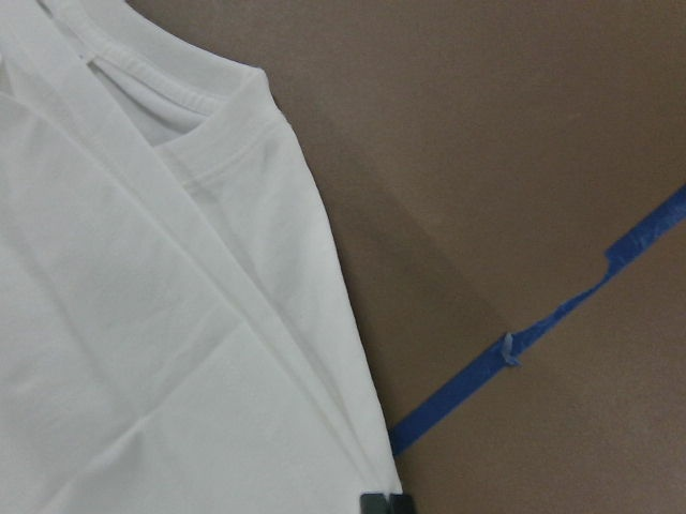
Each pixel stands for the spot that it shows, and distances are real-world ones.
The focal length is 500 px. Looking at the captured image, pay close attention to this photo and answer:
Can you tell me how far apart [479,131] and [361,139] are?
2.04 inches

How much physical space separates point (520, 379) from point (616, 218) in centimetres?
7.9

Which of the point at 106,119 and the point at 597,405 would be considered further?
the point at 106,119

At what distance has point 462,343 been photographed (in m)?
0.209

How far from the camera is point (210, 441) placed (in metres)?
0.195

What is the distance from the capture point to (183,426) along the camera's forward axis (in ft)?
0.652

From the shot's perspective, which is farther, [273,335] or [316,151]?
[316,151]

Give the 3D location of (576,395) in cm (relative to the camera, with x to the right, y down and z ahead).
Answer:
(9.5, 5.8, 20.4)

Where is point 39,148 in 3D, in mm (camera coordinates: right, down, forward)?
(-139, -49, 225)

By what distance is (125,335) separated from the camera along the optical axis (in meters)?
0.209

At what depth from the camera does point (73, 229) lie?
21.8cm

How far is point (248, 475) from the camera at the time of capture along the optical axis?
0.188 metres

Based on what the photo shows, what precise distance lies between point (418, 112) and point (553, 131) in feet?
0.193

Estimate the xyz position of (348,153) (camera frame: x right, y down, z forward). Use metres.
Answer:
(0.002, -0.045, 0.220)

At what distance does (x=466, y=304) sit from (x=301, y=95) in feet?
0.388

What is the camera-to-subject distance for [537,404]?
205 mm

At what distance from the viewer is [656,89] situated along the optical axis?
8.38 inches

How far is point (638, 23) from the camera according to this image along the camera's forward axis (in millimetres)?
216

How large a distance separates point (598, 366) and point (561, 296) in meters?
0.032

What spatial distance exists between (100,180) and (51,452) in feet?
0.385
